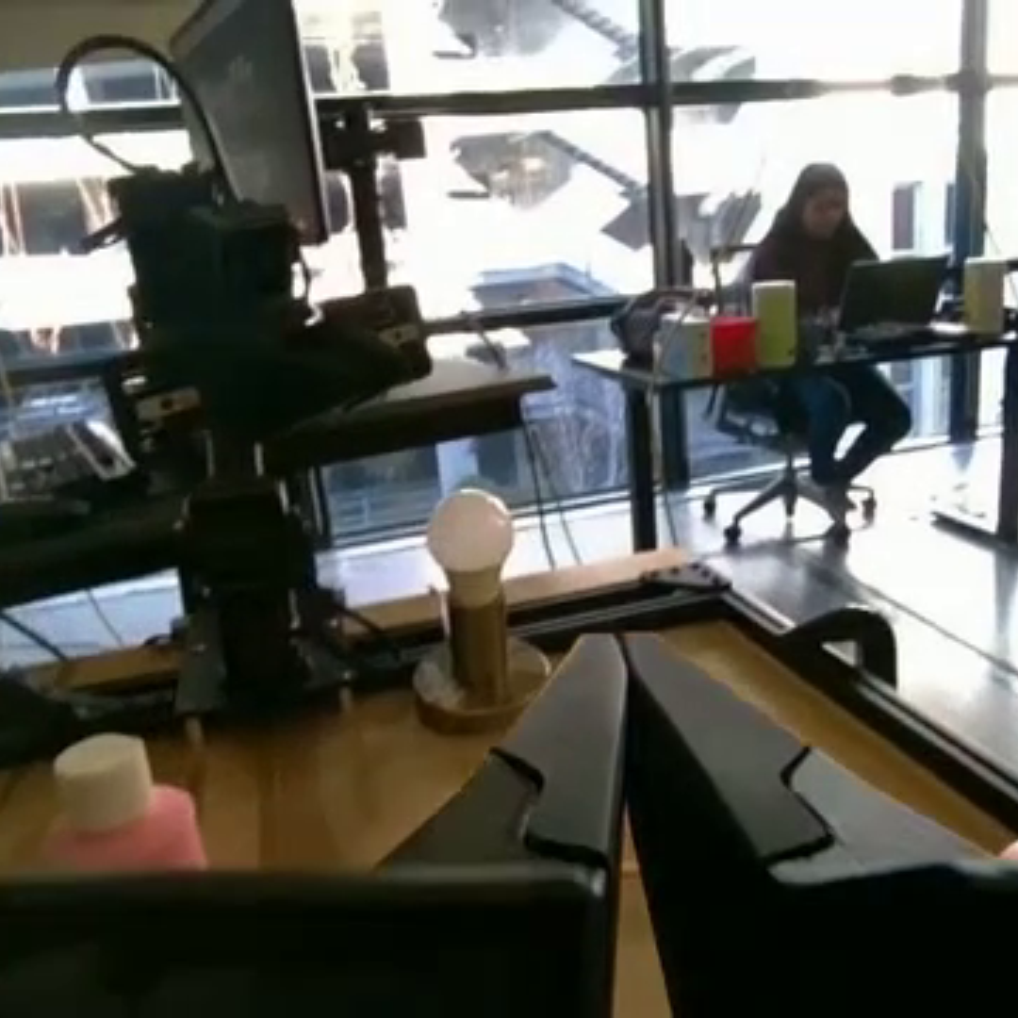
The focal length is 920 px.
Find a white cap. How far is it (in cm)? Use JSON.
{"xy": [97, 767], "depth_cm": 29.2}
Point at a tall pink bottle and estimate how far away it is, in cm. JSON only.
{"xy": [123, 829], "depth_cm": 29.4}
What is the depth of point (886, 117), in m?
3.867
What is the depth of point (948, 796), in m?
0.503
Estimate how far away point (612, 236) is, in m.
3.717
